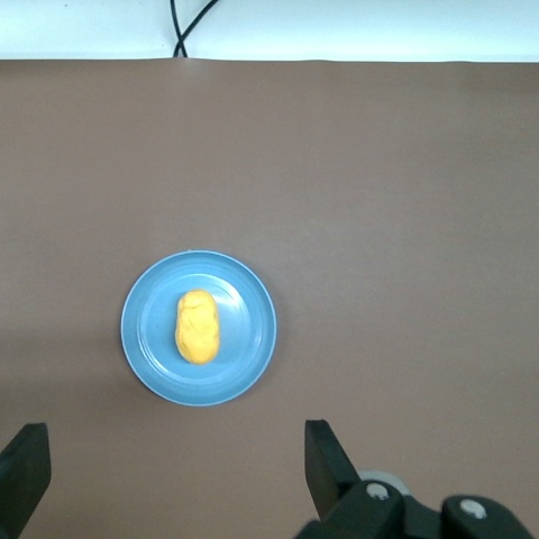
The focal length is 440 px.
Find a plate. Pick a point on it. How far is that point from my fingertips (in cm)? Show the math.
Where the fingertips would meet: pixel (177, 429), depth ≈ 16.4 cm
Plate: pixel (147, 354), depth ≈ 56.1 cm
Ahead = object depth - fingertip depth = 56.1 - 16.4 = 39.7 cm
Right of the fingertips ≈ -6.4 cm
Down from the fingertips ≈ 4.7 cm
Distance = sqrt(ahead^2 + right^2 + down^2) = sqrt(39.7^2 + (-6.4)^2 + 4.7^2) = 40.5 cm
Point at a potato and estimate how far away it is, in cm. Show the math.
Location: (198, 326)
Edge pixels: (197, 289), (197, 364)
Size in the image = 364 - 289 = 75 px
Actual size ≈ 9.0 cm
Depth = focal length * actual size / size in the image = 440 * 9.0 / 75 = 52.8 cm
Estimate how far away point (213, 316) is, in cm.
52.2
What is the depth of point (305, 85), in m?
0.593
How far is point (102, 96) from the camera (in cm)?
59.4
